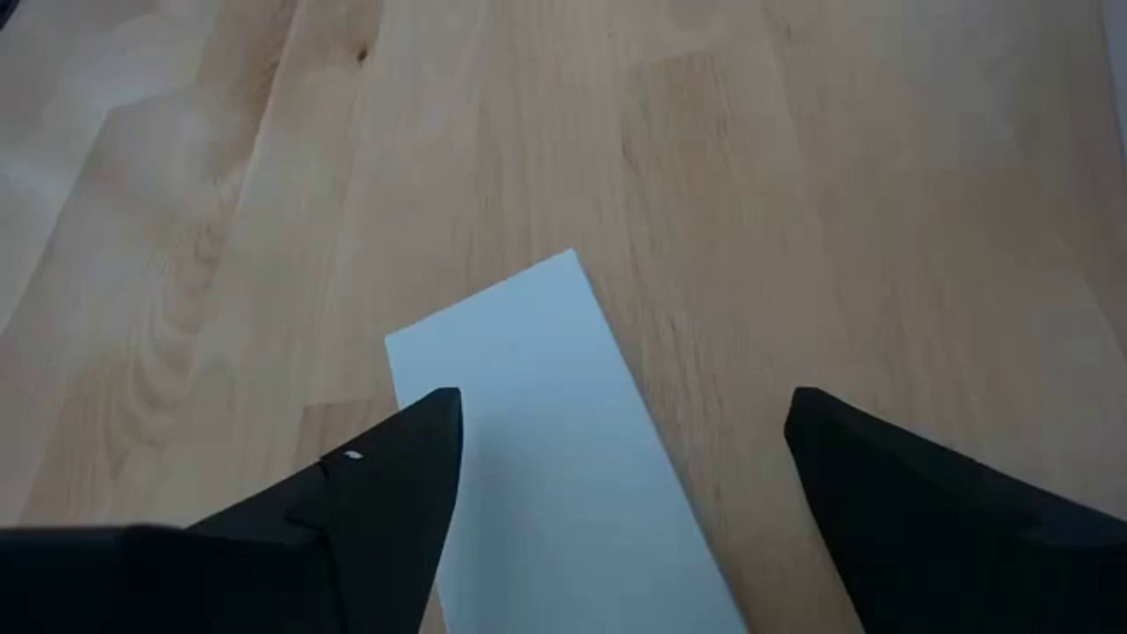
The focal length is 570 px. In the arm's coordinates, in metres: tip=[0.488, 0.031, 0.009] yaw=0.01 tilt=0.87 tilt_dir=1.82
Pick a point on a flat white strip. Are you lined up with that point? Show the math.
Flat white strip: at (564, 460)
Going straight down, the gripper lands at: (633, 428)
Offset right in the image ~ -0.014 m
Offset up in the image ~ -0.006 m
Image right, in the arm's axes = (cos(yaw), sin(yaw)) = (cos(0.01), sin(0.01)) = (1.000, 0.010)
Image up, in the arm's axes = (-sin(yaw), cos(yaw)) = (-0.010, 1.000)
Move = offset right * image right + offset up * image up = -0.014 * (1.000, 0.010) + (-0.006) * (-0.010, 1.000) = (-0.014, -0.006) m
New position = tip + move = (0.488, 0.031) + (-0.014, -0.006) = (0.474, 0.025) m
Distance to move = sqrt((-0.014)**2 + (-0.006)**2) = 0.015 m
Lined up (within 0.02 m)? 0.015 < 0.02, so yes
